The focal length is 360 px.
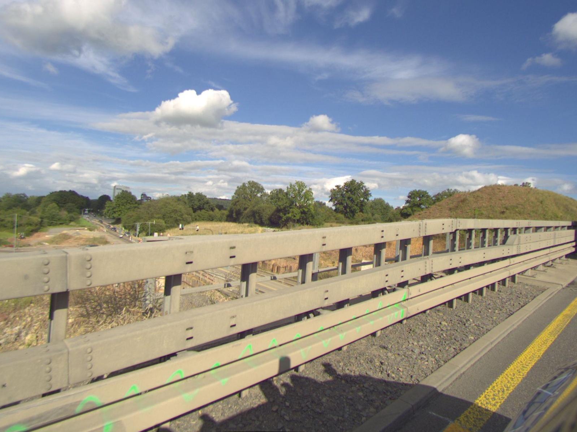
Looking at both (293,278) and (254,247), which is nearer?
(293,278)

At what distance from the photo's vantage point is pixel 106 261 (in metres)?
54.8

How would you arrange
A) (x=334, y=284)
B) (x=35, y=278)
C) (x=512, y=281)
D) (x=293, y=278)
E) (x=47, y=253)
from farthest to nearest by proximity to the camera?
(x=47, y=253), (x=293, y=278), (x=334, y=284), (x=35, y=278), (x=512, y=281)

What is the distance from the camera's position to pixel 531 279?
808cm

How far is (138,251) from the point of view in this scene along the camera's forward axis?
2834 inches

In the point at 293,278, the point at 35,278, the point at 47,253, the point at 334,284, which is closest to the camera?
the point at 35,278

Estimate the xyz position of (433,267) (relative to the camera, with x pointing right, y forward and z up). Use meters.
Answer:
(17.04, 43.94, -5.86)

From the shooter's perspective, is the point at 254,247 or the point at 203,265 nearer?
the point at 203,265

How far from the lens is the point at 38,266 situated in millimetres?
42885

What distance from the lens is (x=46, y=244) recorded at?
75020 mm

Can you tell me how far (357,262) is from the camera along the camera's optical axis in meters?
5.53

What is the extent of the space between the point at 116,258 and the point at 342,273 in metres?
39.2

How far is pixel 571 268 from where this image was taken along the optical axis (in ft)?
33.6

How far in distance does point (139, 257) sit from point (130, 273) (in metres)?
14.0

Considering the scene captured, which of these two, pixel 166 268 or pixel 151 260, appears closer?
pixel 166 268

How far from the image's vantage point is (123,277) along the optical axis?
48.3m

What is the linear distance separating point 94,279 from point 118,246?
31.7 metres

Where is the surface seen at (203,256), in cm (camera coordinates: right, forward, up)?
(-1759, 7304, -807)

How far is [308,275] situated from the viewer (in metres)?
47.1

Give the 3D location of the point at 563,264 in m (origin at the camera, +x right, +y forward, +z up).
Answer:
(7.91, 11.01, -1.35)

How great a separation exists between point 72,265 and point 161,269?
13.2m

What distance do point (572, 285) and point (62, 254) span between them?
68.0 m

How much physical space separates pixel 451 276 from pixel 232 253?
6233cm
